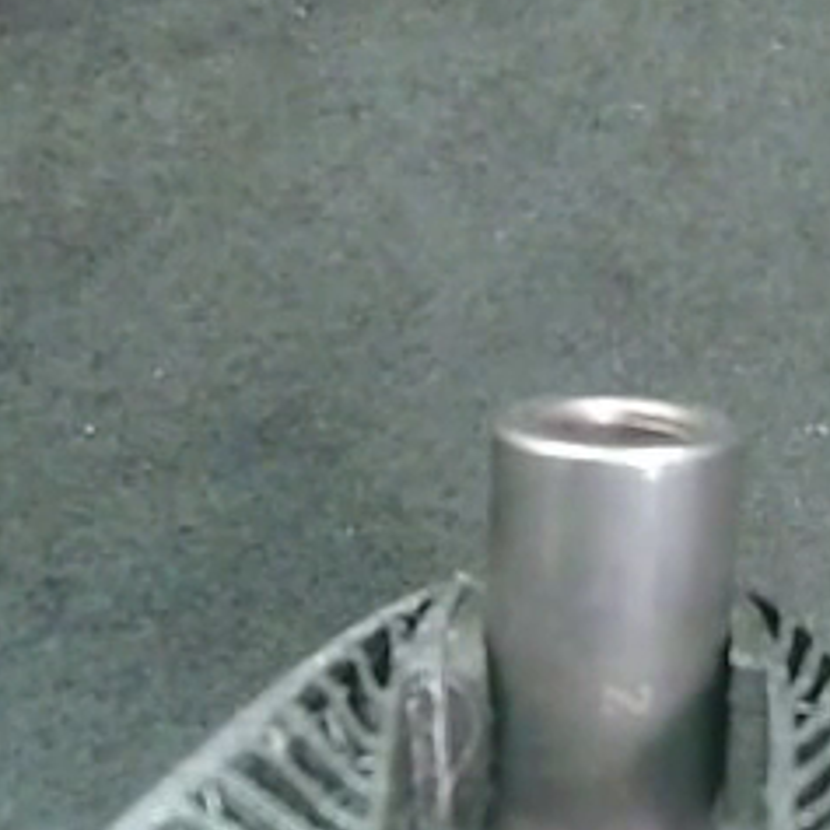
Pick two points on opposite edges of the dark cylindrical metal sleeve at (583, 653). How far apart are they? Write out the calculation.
Real span ≈ 1.8 cm
Edge pixels: (489, 644), (727, 667)
Span in the image = √((727 - 489)² + (667 - 644)²) = 239 px
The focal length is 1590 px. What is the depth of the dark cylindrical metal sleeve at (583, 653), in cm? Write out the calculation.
Depth = focal length × real span / span in the image = 1590 × 1.8 / 239 = 12.0 cm
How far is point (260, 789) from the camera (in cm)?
10.3
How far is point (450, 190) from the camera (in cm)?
20.9
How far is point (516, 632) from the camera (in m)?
0.12
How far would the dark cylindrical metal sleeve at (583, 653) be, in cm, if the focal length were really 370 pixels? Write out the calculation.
Depth = focal length × real span / span in the image = 370 × 1.8 / 239 = 2.8 cm
